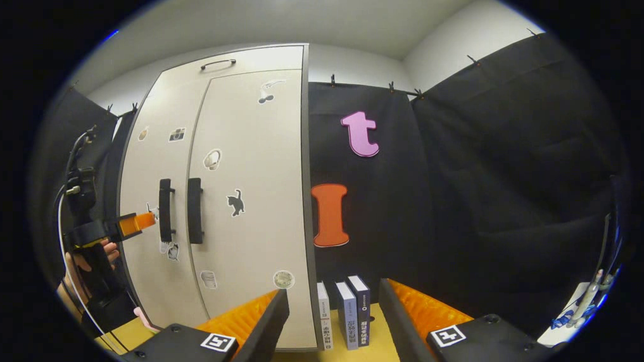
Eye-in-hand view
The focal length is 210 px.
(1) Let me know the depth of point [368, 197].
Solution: ~95.4 cm
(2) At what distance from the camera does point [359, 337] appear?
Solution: ~50.0 cm
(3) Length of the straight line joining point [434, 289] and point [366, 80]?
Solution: ~196.7 cm
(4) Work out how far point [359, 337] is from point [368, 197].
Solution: ~70.6 cm
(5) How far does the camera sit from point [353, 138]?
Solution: ~100.9 cm
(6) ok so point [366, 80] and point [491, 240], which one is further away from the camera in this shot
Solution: point [366, 80]
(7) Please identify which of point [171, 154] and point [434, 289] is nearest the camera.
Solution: point [171, 154]
